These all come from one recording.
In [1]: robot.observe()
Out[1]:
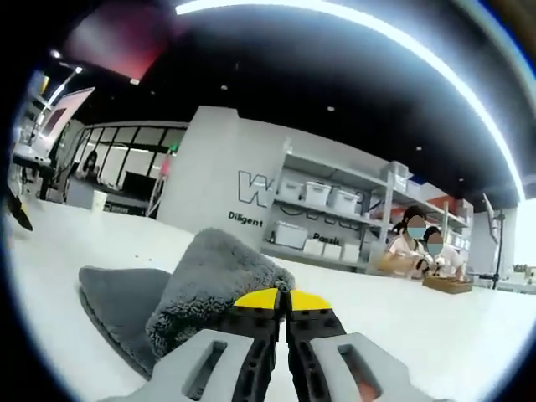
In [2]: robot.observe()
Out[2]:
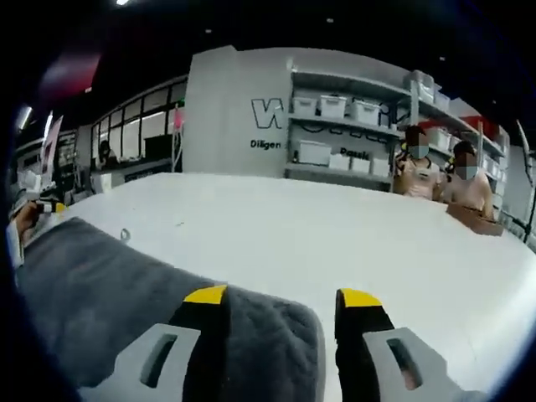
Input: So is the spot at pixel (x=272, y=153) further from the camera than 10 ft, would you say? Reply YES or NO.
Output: NO.
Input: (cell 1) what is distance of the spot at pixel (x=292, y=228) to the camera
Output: ~7.2 ft.
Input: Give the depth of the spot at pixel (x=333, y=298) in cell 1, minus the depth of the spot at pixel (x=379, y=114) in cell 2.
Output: -5.3 ft.
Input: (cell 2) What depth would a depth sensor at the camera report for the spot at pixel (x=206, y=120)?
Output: ~7.7 ft.
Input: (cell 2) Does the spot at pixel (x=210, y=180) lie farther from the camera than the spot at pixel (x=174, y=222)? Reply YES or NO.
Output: YES.
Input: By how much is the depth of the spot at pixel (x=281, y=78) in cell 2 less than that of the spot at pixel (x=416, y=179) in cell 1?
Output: 2.8 ft.
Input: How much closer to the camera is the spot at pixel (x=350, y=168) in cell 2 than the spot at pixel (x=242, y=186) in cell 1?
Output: 2.0 ft.
